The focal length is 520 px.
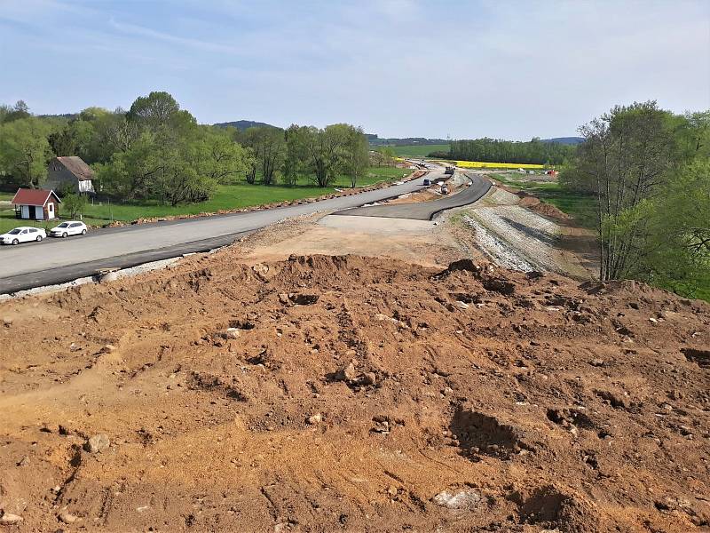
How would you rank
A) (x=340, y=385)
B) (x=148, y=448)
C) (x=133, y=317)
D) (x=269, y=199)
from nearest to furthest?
(x=148, y=448) < (x=340, y=385) < (x=133, y=317) < (x=269, y=199)

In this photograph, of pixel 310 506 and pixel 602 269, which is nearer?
pixel 310 506

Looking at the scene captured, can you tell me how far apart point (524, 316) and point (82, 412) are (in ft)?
44.5

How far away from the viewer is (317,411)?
11688mm

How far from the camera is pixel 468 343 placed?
16.2 m

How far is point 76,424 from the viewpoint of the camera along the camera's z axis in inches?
441

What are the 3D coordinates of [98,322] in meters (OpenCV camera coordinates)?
(-8.83, 1.94, 17.98)

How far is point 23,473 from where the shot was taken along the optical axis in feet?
29.8

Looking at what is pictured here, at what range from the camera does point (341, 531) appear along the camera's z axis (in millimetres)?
7914

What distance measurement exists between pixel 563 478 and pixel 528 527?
1890mm

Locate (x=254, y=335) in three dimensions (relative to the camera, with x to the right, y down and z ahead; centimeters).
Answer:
(-312, 213, 1614)

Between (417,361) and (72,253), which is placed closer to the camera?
(417,361)

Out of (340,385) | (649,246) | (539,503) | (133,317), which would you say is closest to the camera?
(539,503)

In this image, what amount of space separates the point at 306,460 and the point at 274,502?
137 cm

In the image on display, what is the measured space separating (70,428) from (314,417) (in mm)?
5107

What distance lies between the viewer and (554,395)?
12.7 meters

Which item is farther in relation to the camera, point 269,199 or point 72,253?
point 269,199

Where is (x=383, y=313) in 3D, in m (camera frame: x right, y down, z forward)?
(1.02, 1.64, 18.41)

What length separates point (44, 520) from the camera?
8.08 metres

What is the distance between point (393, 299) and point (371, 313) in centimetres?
195

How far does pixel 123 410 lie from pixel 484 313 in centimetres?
1204

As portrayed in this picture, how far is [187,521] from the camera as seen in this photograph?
8102mm

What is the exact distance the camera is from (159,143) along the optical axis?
193 feet
